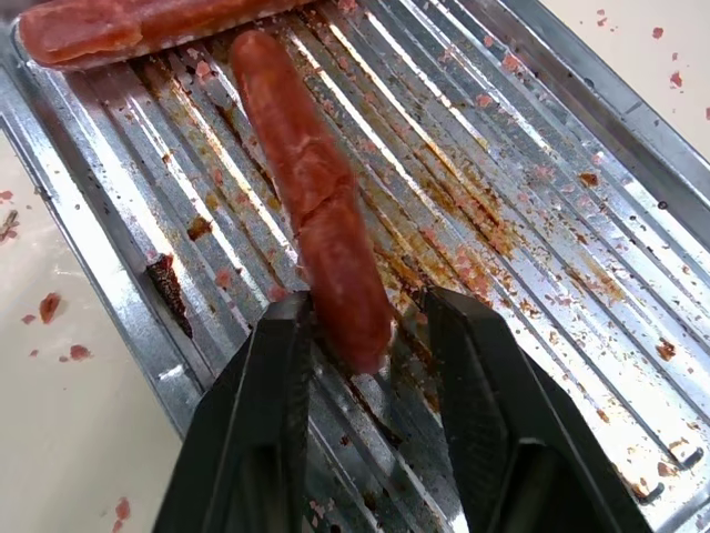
For the log: distance between the spot at column 666, row 300 and the spot at column 531, row 229 in m? Answer in a sentence. -> distance from the spot at column 666, row 300 to the spot at column 531, row 229 is roughly 0.037 m
Kindly provide the distance between the spot at column 311, row 374 and the long sausage at column 311, row 201. I need it in m. Answer in a sentence. -> The distance from the spot at column 311, row 374 to the long sausage at column 311, row 201 is 0.039 m.
What distance separates the spot at column 666, row 300 from the camera in m? Answer in a sentence. -> From where the picture was taken, the spot at column 666, row 300 is about 0.108 m away.
